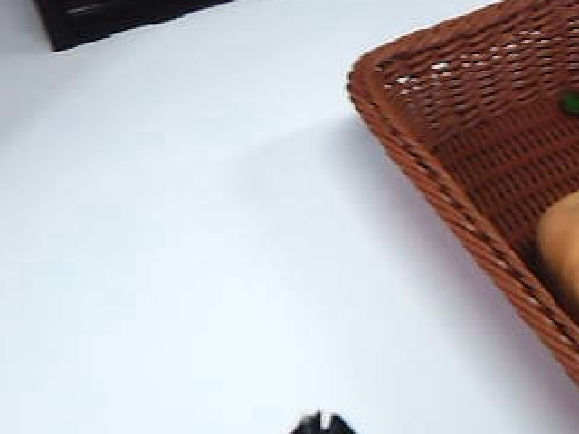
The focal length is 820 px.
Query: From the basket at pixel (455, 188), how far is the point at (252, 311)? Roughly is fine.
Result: Looks like 12 centimetres.
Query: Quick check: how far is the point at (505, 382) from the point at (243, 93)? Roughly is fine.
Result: It's about 27 centimetres.
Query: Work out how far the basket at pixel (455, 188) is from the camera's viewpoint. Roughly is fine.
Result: I'd estimate 37 centimetres.
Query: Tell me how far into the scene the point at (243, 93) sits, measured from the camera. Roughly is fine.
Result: Roughly 55 centimetres from the viewpoint.
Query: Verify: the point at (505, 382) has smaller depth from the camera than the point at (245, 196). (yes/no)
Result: yes
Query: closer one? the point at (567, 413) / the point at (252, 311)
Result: It's the point at (567, 413).
